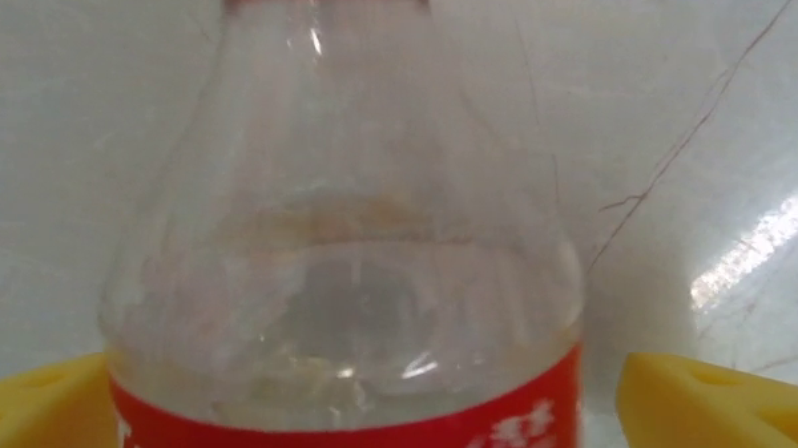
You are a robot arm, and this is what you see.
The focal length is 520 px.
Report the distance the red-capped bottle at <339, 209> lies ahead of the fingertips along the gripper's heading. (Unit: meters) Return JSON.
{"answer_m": 0.011}
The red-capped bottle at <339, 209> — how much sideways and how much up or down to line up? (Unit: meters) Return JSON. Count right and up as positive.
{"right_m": -0.006, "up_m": 0.029}
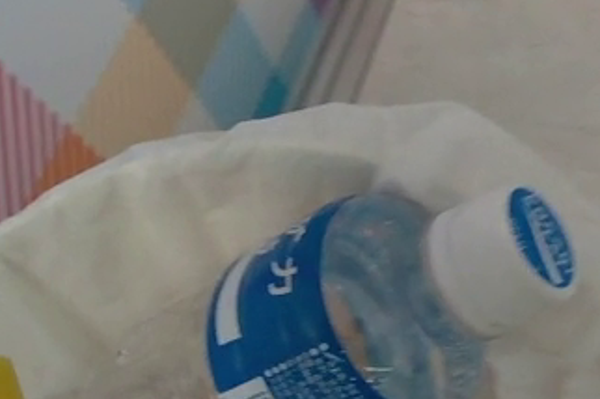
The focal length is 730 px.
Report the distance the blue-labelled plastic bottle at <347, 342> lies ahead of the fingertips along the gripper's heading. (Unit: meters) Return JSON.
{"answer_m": 0.063}
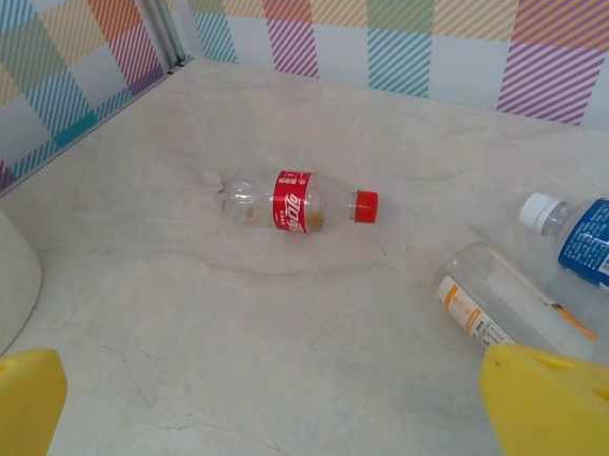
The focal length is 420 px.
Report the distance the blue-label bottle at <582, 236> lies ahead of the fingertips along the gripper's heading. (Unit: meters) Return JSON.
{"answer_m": 0.194}
